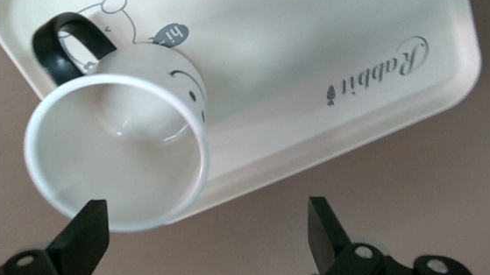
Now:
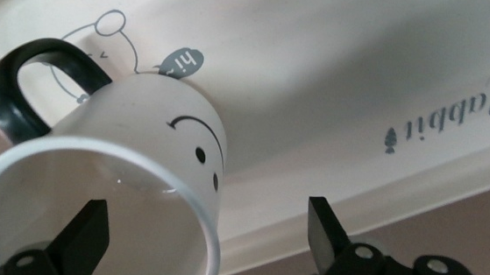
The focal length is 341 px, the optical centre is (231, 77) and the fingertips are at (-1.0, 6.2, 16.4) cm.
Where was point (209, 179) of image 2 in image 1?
[199, 113]
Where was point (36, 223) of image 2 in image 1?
[70, 159]
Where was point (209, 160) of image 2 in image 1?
[198, 101]
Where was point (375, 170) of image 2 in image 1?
[320, 118]
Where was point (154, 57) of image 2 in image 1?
[149, 30]
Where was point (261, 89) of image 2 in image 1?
[233, 56]
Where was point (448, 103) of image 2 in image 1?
[371, 66]
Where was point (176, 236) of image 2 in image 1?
[169, 171]
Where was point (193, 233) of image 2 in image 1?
[184, 162]
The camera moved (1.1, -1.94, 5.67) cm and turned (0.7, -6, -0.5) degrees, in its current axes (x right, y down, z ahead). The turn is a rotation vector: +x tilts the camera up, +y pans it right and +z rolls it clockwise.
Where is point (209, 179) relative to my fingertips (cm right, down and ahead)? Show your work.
Same point in image 1: (199, 113)
Lens distortion: small
Without the rotation = (199, 113) rotated by (-0.7, 6, 0.5) degrees = (234, 117)
Parallax in y = 117 − 179 = -62 px
Pixels from centre = 117 − 77 = 40 px
Depth = (focal length × move down − pixels from centre × move ahead) / parallax = (341 × (-1.94) − 40 × 5.67) / (-62) = (-661.54 − 226.8) / (-62) = -888.34 / (-62) = 14.3 cm
Right of the camera = (x − centre x) × depth / focal length = (209 − 231) × 14.3 / 341 = -0.9 cm
Down from the camera = (y − centre y) × depth / focal length = (179 − 77) × 14.3 / 341 = 4.3 cm
From the fingertips = (right, down, depth) − fingertips = (-0.9, 4.3, 14.3) − (-1.0, 6.2, 16.4) = (0.1, -1.9, -2.1) cm
Between the fingers? no
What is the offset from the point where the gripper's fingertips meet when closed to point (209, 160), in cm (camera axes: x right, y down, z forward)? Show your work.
Same point in image 1: (198, 101)
Lens distortion: small
Without the rotation = (198, 101) rotated by (-0.7, 6, 0.5) degrees = (234, 105)
Parallax in y = 105 − 160 = -55 px
Pixels from centre = 105 − 77 = 28 px
Depth = (focal length × move down − pixels from centre × move ahead) / parallax = (341 × (-1.94) − 28 × 5.67) / (-55) = (-661.54 − 158.76) / (-55) = -820.3 / (-55) = 14.9 cm
Right of the camera = (x − centre x) × depth / focal length = (209 − 231) × 14.9 / 341 = -1.0 cm
Down from the camera = (y − centre y) × depth / focal length = (160 − 77) × 14.9 / 341 = 3.6 cm
From the fingertips = (right, down, depth) − fingertips = (-1.0, 3.6, 14.9) − (-1.0, 6.2, 16.4) = (0.0, -2.6, -1.5) cm
Between the fingers? no
